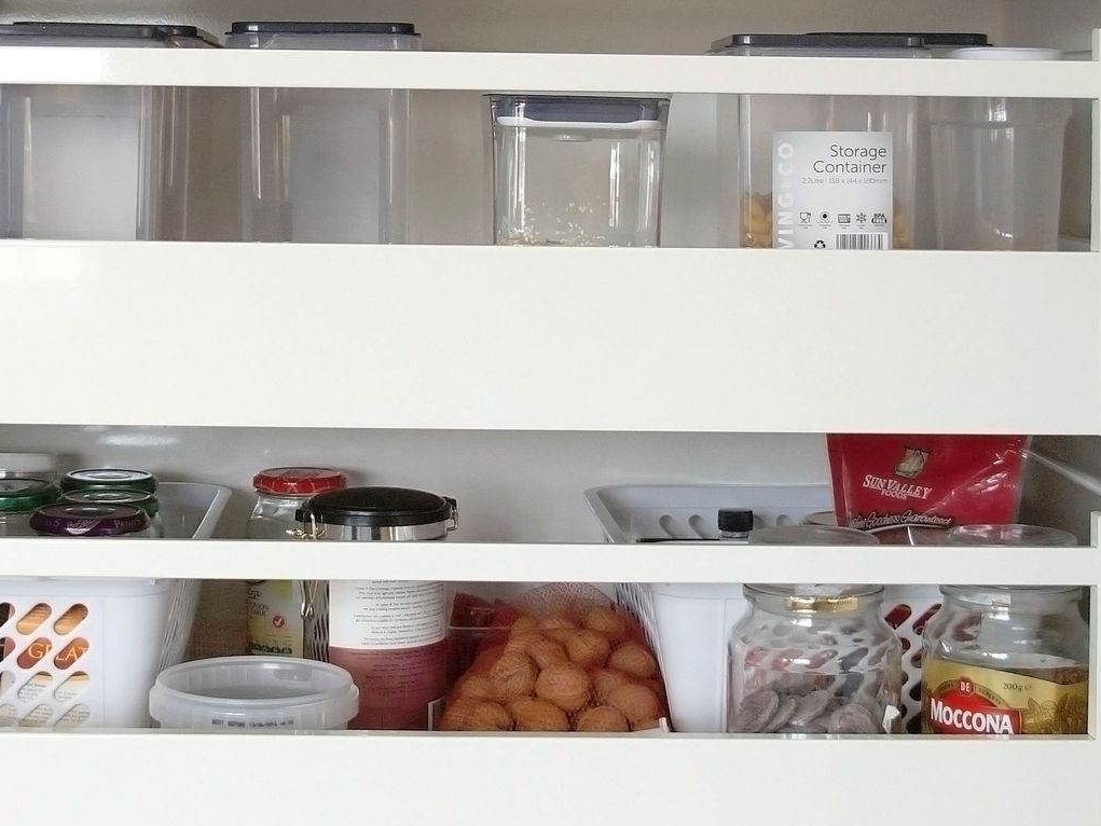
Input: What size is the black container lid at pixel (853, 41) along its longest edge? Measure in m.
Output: approx. 0.146 metres
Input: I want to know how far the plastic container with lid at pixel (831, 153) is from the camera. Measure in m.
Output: approx. 1.176 metres
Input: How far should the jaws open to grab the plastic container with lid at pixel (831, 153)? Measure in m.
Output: approx. 0.107 metres
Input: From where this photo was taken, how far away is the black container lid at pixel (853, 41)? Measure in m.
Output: approx. 1.205 metres
